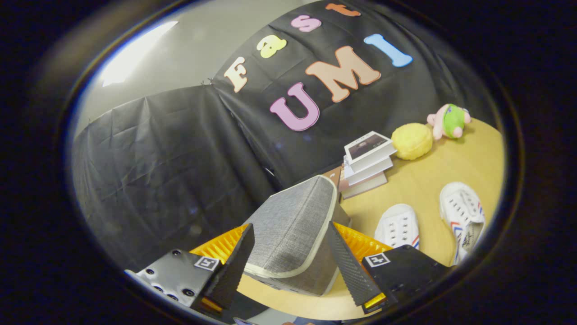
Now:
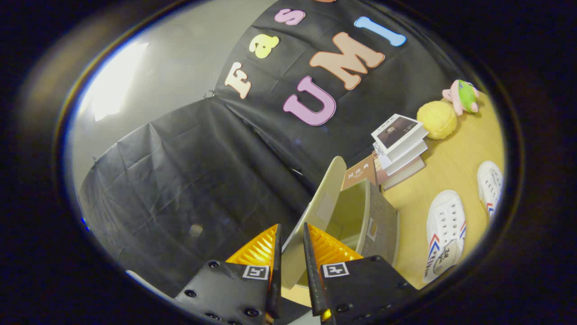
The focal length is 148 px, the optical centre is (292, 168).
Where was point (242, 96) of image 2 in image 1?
[236, 90]
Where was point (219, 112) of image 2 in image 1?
[210, 100]
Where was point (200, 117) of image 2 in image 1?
[192, 101]
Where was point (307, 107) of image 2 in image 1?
[292, 112]
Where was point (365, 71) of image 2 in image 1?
[355, 87]
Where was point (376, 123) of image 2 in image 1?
[352, 137]
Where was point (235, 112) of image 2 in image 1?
[225, 103]
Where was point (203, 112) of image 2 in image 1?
[196, 97]
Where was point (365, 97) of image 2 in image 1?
[350, 111]
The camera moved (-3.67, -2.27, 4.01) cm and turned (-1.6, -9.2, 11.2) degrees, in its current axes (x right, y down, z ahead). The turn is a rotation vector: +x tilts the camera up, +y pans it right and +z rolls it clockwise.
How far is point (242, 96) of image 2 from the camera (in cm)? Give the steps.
Same point in image 1: (236, 90)
Lens distortion: too large to triangulate
Estimated depth: about 110.5 cm
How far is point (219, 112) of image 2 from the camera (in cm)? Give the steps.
Same point in image 1: (210, 100)
Lens distortion: too large to triangulate
Estimated depth: about 113.7 cm
